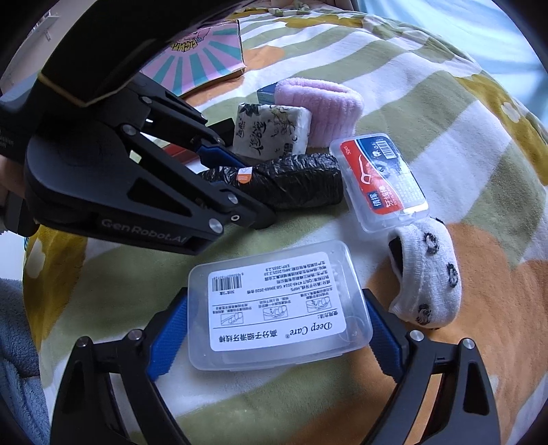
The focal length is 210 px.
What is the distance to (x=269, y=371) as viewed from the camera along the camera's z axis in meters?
0.099

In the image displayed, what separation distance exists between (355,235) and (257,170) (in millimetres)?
77

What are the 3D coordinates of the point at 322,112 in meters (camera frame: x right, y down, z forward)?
(0.036, -0.090, 0.134)

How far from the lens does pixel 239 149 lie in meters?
0.164

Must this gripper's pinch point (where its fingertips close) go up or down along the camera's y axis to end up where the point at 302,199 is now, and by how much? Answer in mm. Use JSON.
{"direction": "up", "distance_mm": 59}

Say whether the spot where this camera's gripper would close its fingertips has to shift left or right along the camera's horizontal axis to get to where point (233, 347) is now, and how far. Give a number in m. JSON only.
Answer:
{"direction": "left", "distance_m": 0.020}

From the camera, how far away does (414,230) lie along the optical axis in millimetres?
104

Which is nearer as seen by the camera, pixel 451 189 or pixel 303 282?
pixel 303 282

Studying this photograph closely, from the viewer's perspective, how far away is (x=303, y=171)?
127 mm

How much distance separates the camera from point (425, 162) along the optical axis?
5.53 inches

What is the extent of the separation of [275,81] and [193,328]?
11.83 inches

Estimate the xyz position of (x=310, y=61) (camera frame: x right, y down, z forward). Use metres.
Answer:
(0.059, -0.279, 0.251)

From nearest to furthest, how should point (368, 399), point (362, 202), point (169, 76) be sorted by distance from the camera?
point (368, 399), point (362, 202), point (169, 76)

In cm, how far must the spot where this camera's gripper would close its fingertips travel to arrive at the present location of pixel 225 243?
4.6

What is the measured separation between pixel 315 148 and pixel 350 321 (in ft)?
0.439

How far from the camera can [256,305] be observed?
0.091 metres

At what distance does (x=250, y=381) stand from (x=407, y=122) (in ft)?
0.842

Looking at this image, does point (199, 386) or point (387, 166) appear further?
point (387, 166)

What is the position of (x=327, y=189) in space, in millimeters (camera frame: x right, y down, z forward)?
(35, -29, 133)

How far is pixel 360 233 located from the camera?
0.133 m

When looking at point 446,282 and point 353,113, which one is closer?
point 446,282

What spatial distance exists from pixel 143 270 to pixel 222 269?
0.260ft

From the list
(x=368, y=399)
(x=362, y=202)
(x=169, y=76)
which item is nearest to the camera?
(x=368, y=399)

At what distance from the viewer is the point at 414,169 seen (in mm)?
142

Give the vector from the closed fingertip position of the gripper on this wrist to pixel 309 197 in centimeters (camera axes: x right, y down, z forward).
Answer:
(2.2, -6.0, 0.6)

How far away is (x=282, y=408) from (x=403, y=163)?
177 millimetres

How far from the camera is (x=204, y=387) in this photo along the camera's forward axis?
9.7 cm
